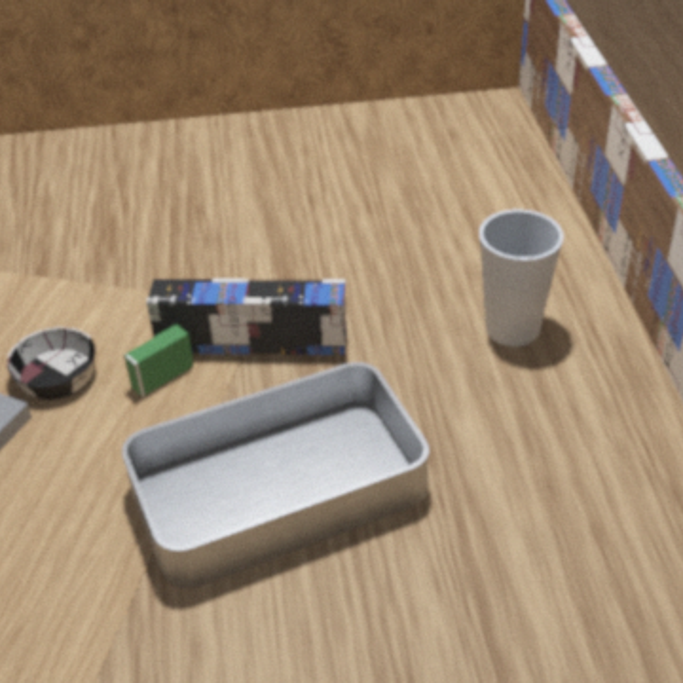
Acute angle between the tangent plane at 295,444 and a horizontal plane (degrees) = 0°
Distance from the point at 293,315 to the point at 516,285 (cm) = 21cm
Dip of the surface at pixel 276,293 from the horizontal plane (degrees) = 1°
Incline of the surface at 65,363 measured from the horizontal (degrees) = 0°
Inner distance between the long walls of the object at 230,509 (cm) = 13cm
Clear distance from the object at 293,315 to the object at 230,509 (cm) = 6cm
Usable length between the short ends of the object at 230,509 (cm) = 22cm
